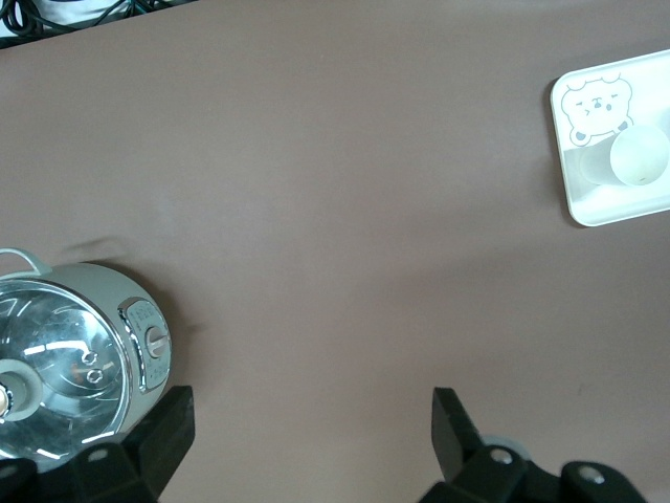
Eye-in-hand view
The z-distance from the camera to the cup at (638, 157) is 522 mm.
The z-distance from the camera to the tray at (587, 203) is 587 mm.
The z-distance from the camera to the spot at pixel (493, 18) is 567 mm.
The z-distance from the camera to the spot at pixel (559, 127) is 578 mm.
The z-distance from the camera to the spot at pixel (648, 113) is 578 mm.
The z-distance from the camera to the spot at pixel (31, 330) is 481 mm.
